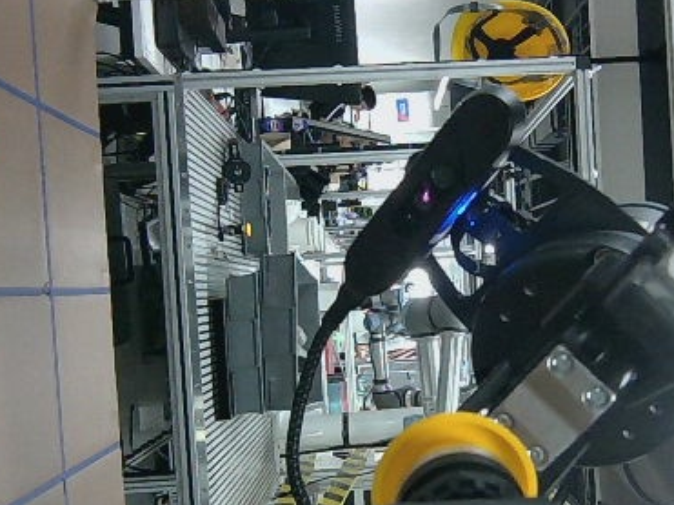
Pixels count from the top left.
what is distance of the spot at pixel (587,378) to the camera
about 0.217m
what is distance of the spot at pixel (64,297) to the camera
about 1.165m
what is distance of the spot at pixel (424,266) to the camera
about 0.311m
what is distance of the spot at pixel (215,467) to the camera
about 1.975m
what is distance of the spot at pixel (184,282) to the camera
about 1.850m
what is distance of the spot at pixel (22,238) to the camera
about 1.047m
